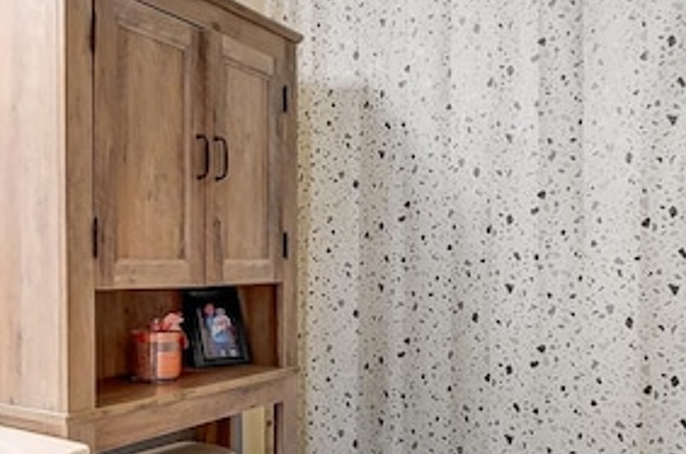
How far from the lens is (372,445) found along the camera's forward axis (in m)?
1.74

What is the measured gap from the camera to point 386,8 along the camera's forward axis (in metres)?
1.82

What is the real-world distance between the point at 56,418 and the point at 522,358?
1.04 m

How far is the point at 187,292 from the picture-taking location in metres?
1.66

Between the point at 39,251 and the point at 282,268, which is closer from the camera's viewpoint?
the point at 39,251

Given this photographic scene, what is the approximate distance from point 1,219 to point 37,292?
161mm

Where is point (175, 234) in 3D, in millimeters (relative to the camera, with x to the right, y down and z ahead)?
(-343, 18, 1324)

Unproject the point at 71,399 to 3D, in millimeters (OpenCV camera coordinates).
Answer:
(-451, 286, 1040)

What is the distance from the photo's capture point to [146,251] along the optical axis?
125 cm

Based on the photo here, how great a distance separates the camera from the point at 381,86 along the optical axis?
5.91 feet

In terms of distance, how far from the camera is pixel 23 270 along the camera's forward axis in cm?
110

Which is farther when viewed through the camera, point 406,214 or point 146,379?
point 406,214

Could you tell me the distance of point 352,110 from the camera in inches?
71.9

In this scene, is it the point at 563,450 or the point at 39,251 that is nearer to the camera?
the point at 39,251

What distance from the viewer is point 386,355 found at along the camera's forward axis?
5.71 feet

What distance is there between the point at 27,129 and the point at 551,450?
1294 millimetres

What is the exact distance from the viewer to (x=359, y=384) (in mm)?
1752

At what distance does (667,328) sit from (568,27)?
2.28 ft

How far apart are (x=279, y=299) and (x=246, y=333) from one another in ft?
0.46

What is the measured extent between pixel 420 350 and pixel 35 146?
1037mm

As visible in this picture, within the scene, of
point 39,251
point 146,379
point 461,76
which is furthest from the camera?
point 461,76

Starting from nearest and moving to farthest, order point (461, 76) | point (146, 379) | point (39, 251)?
point (39, 251), point (146, 379), point (461, 76)

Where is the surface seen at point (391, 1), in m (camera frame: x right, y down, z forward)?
(0.11, -0.57, 1.81)
